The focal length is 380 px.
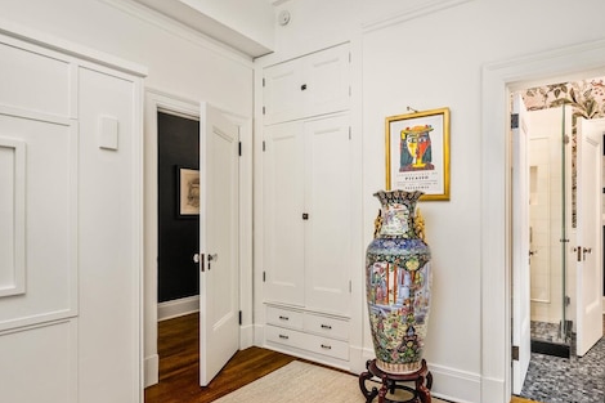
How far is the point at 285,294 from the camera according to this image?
11.2 feet

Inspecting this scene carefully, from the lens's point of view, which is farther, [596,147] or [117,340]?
[596,147]

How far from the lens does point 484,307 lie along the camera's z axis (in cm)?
227

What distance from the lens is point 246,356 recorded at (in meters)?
3.36

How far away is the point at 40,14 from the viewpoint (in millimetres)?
2443

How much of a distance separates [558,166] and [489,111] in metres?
1.69

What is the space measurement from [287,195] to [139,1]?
1778 mm

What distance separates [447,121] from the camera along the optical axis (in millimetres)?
2445

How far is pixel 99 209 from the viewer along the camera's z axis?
2.24 meters

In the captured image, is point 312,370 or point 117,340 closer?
point 117,340

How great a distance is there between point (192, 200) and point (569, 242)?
14.3ft

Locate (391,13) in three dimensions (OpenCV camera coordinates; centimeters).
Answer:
(67, -137, 275)

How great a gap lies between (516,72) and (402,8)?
0.98m

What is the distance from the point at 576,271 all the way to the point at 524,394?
1343mm

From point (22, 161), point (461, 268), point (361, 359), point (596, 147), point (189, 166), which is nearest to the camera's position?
point (22, 161)

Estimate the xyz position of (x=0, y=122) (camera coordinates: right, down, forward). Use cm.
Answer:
(-138, -36, 194)

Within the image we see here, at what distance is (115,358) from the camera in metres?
2.26

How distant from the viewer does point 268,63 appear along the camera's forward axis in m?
3.61

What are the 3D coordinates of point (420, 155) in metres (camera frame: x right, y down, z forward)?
(0.83, -0.32, 2.58)

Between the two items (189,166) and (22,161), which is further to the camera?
(189,166)

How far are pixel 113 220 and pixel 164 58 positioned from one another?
4.59 feet

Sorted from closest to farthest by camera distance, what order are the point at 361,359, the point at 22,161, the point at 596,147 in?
the point at 22,161 → the point at 361,359 → the point at 596,147

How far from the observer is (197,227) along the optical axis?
532 cm
